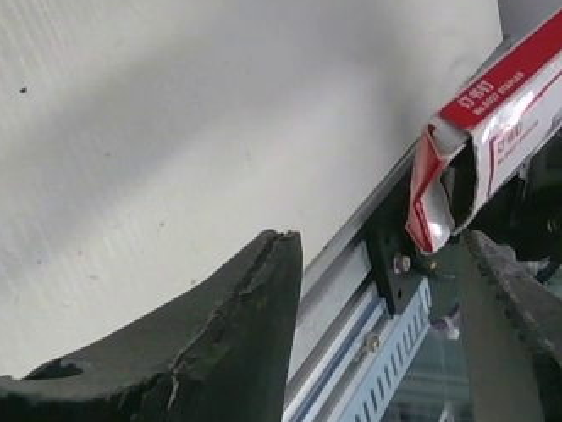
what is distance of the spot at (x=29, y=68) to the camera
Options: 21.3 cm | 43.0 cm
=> 21.3 cm
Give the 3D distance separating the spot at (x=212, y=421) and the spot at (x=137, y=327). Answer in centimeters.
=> 1.9 cm
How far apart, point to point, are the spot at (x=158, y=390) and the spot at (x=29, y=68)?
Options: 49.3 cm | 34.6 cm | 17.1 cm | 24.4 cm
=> 17.1 cm
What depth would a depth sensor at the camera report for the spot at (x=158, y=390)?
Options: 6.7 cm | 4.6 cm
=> 6.7 cm
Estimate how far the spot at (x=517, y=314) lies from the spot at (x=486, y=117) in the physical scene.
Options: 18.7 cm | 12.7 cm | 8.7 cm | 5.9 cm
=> 5.9 cm
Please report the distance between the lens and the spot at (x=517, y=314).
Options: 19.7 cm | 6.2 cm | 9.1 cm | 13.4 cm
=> 9.1 cm
